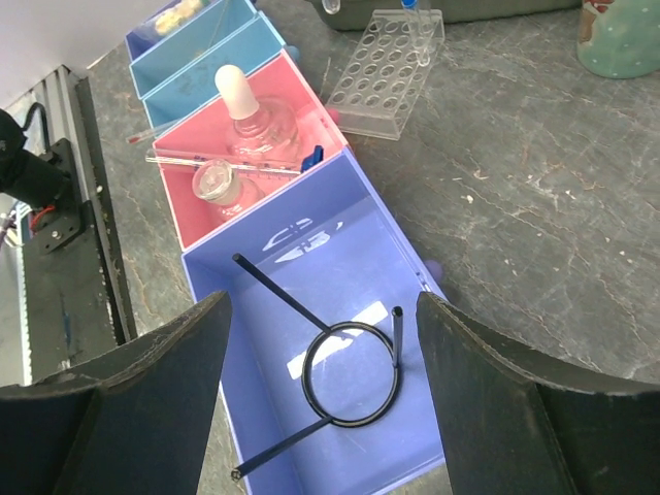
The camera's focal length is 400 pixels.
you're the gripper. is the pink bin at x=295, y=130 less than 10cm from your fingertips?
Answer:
no
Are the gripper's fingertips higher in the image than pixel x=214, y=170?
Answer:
no
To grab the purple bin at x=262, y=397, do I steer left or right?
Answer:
left
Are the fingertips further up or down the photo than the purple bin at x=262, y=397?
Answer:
up
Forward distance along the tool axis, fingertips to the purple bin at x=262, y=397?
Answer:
1.5in
